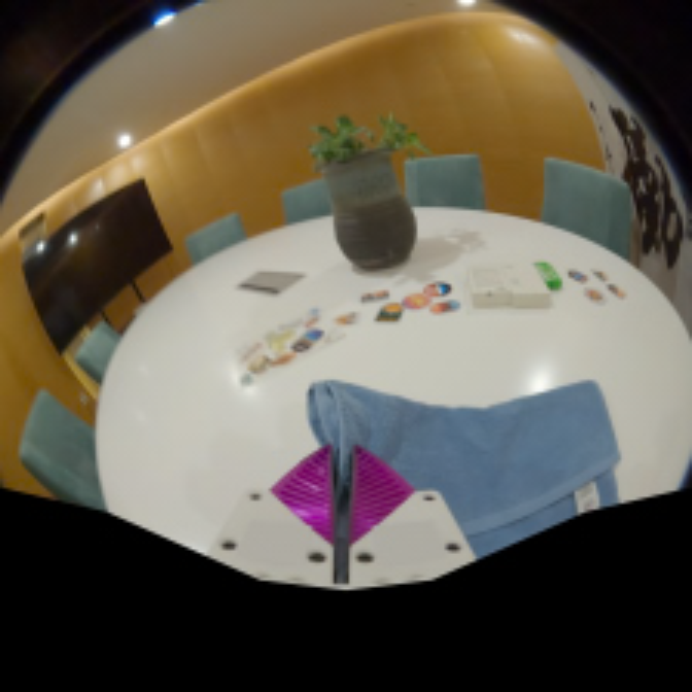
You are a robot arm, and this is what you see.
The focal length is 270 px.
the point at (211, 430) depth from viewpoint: 38.8 cm
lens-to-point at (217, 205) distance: 295.3 cm
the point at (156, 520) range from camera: 26.1 cm
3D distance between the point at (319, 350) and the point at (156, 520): 41.6 cm
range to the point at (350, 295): 58.9 cm
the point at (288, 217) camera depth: 178.6 cm
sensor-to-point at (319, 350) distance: 46.8 cm
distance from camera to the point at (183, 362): 60.6 cm
